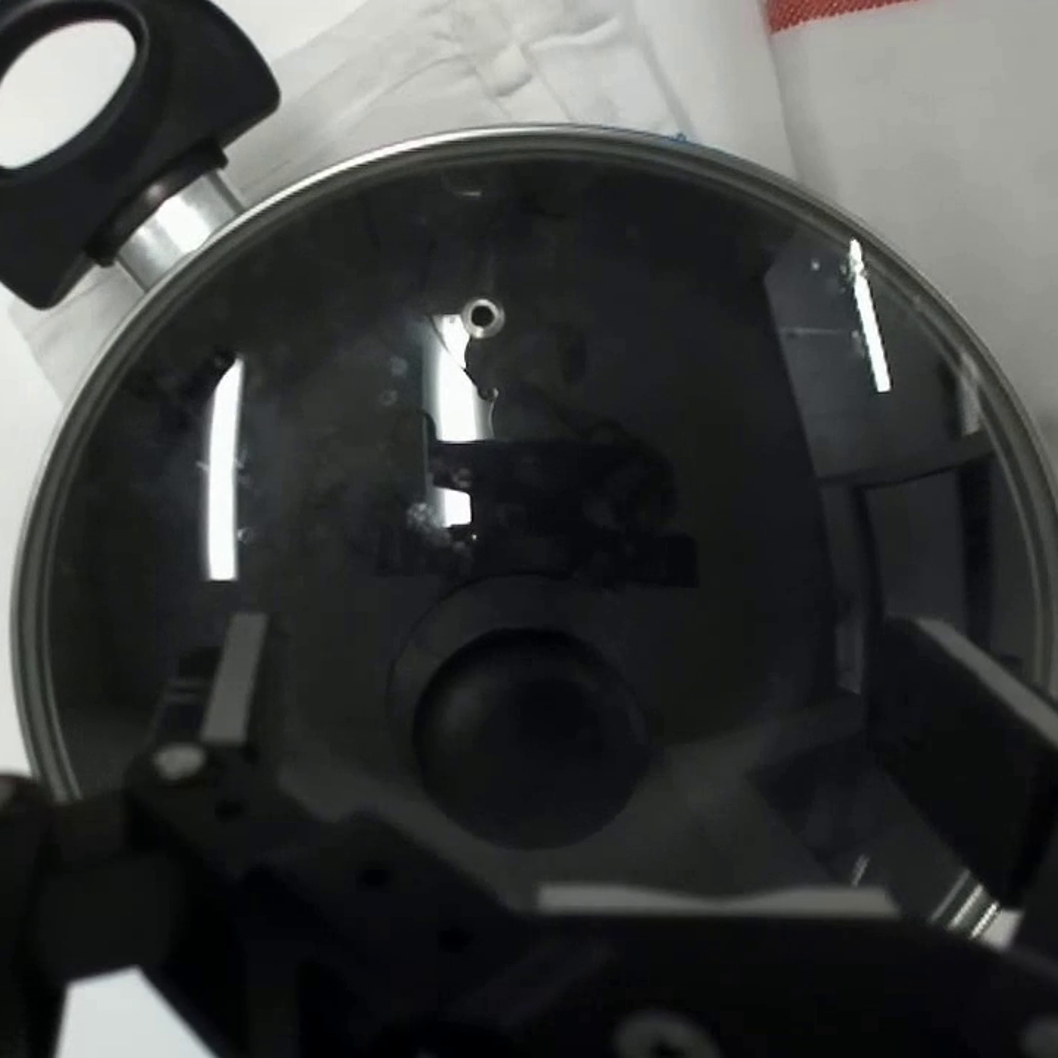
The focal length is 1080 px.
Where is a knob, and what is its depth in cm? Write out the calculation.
Pixel: (534, 735)
Edge pixels: (465, 665), (597, 829)
Size in pixels = sqrt((597 - 465)**2 + (829 - 665)**2) = 211 px
Physical size ~ 4.1 cm
Distance from the camera = focal length * physical size / size in pixels = 1080 * 4.1 / 211 = 21.0 cm
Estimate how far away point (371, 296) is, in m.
0.235
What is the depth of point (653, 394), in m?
0.233
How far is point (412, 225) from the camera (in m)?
0.234
